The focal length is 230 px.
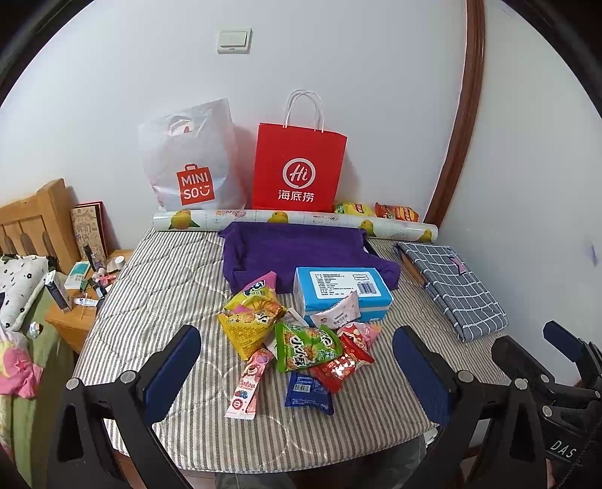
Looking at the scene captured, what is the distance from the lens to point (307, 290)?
13.76 inches

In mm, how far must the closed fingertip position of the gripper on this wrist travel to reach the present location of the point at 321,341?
149

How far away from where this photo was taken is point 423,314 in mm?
419

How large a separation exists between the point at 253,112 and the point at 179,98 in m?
0.222

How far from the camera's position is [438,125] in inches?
23.46

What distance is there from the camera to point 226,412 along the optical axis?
22.7 centimetres

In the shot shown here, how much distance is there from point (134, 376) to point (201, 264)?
0.417m

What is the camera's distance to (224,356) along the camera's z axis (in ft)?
0.963

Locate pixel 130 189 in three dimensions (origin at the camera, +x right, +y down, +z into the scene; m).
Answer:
(-0.544, -0.237, 0.587)

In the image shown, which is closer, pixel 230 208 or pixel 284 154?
pixel 284 154

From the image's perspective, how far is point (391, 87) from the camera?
0.512m

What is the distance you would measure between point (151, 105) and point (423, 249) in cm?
88.5

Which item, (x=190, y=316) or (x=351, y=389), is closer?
(x=351, y=389)

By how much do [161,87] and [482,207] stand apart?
3.476 ft

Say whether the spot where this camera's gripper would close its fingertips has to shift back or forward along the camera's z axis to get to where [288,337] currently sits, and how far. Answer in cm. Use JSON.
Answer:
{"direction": "forward", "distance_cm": 13.4}

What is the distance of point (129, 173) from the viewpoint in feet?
1.816

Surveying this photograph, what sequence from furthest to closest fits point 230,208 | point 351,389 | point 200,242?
point 230,208
point 200,242
point 351,389

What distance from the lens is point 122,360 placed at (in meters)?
0.240

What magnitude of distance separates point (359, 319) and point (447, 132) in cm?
76.0

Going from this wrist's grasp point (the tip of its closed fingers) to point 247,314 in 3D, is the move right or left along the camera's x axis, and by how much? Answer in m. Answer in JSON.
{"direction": "left", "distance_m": 0.063}

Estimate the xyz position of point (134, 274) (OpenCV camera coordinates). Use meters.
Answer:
(-0.333, 0.027, 0.388)

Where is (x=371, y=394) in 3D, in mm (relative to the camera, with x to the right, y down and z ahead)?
(104, 185, 271)

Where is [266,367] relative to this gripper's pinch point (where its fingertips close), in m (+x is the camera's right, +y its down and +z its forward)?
(-0.039, 0.100, 0.140)

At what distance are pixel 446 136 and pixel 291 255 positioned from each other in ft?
2.371

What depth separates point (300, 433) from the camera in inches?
8.59

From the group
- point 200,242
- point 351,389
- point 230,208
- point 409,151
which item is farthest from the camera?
point 409,151

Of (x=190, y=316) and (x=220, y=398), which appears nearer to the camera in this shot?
(x=220, y=398)
